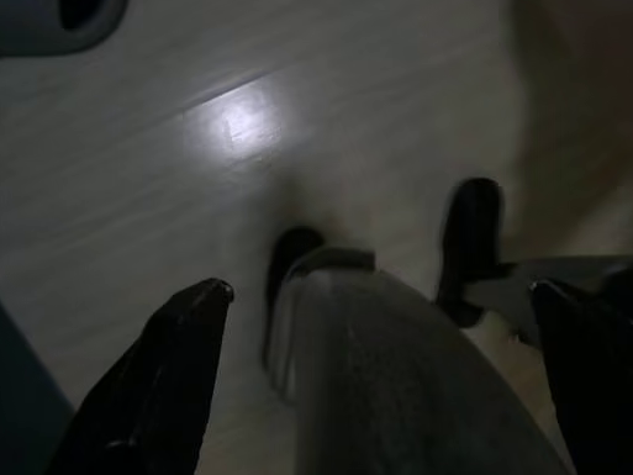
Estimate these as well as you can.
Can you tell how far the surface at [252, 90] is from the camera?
56.7 cm

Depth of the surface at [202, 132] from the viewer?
56.4 cm

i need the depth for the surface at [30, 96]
53.9 cm

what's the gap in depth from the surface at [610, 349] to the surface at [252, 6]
48.2 cm

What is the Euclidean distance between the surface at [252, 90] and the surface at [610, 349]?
53.5 cm

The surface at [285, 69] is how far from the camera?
57.0 cm

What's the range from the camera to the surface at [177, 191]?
57.0 cm

